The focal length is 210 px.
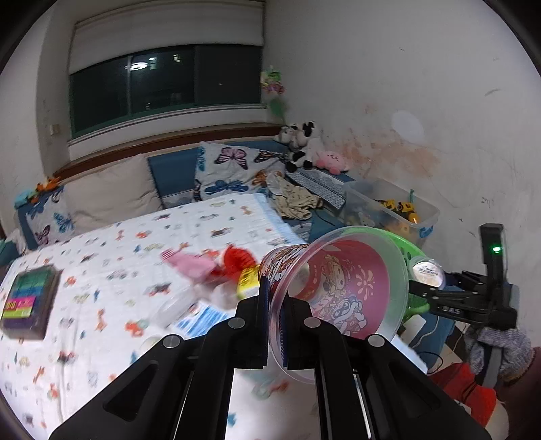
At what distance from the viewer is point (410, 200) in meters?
0.833

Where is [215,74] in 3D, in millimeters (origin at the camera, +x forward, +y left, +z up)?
(1585, 533, 1539)

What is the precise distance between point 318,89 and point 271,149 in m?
0.578

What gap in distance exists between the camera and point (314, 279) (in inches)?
5.90

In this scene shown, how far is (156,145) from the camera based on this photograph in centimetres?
125.8

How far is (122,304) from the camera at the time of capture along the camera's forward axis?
0.943 feet

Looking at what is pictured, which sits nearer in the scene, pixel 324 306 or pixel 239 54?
pixel 324 306

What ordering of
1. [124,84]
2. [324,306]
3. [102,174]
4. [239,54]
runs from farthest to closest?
1. [239,54]
2. [124,84]
3. [102,174]
4. [324,306]

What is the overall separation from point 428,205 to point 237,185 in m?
1.052

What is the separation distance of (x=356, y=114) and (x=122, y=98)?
6.518 ft

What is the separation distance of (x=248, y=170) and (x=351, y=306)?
1199 millimetres

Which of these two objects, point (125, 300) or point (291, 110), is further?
point (291, 110)

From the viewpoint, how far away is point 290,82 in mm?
1432

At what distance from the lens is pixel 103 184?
853 mm

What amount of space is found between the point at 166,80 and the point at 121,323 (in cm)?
208.1

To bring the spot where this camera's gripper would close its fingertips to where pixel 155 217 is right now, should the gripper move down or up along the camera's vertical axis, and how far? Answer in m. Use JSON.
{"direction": "up", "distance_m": 0.071}

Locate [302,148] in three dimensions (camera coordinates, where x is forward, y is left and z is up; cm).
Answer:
(134.7, -22.4, 56.2)

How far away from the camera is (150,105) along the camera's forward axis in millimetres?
1463

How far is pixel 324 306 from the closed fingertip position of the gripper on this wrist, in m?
0.049

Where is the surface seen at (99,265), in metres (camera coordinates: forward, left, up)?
(0.358, 0.395, -0.083)

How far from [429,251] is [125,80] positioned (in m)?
2.651

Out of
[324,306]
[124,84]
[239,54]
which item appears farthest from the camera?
[239,54]

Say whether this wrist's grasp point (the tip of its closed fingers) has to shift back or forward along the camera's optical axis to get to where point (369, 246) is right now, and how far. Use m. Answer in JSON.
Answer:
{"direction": "back", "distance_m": 0.023}

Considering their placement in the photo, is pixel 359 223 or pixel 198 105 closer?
pixel 359 223

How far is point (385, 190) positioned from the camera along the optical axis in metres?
0.996

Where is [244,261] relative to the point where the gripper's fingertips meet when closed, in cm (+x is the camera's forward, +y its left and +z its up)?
(16.2, 3.5, -1.0)

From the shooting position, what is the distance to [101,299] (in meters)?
0.286
